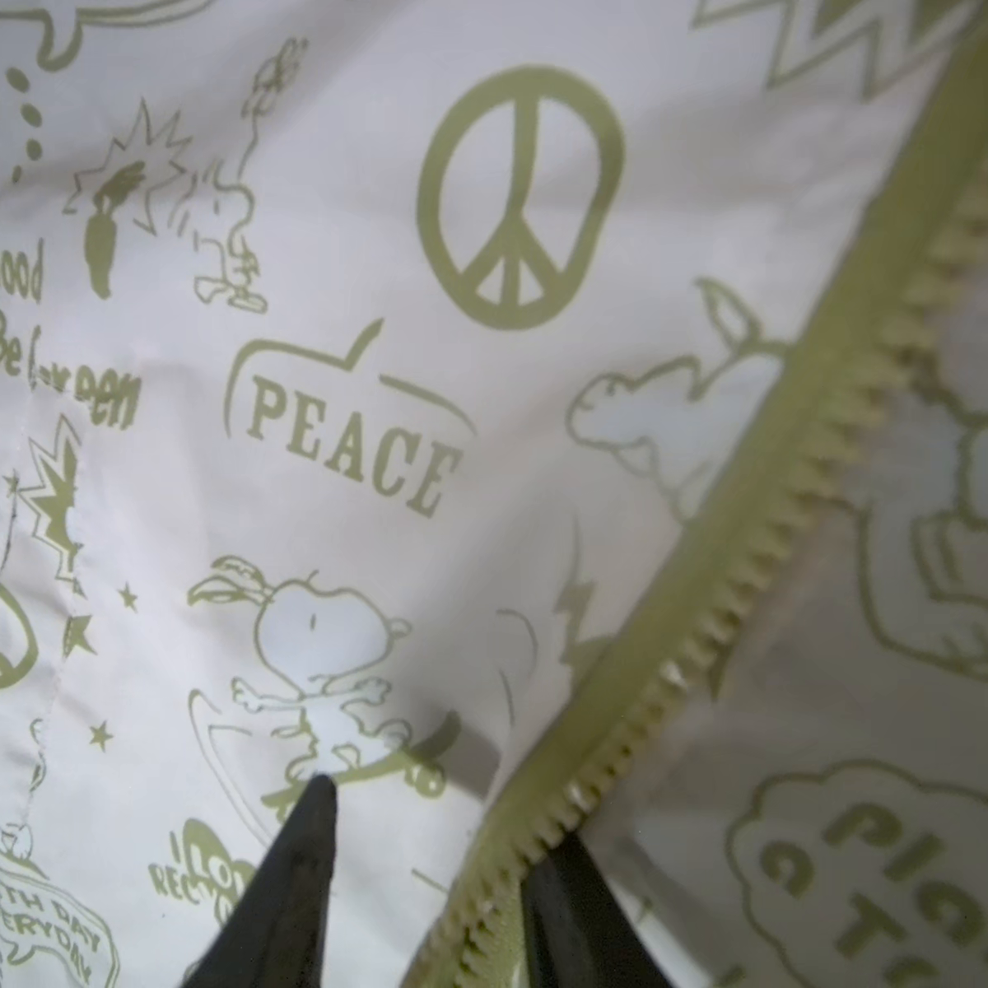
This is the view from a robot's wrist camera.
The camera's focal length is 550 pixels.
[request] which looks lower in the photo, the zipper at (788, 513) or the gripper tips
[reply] In the photo, the gripper tips appear lower than the zipper at (788, 513).
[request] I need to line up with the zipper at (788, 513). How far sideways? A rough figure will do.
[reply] Should be 2 inches right.
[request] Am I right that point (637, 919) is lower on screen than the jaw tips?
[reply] Yes.
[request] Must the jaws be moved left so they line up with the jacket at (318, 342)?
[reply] yes
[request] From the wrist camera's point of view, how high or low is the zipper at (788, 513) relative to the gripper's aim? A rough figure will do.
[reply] Approximately 2 inches up.
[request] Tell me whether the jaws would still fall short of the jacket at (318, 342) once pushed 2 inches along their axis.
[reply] no
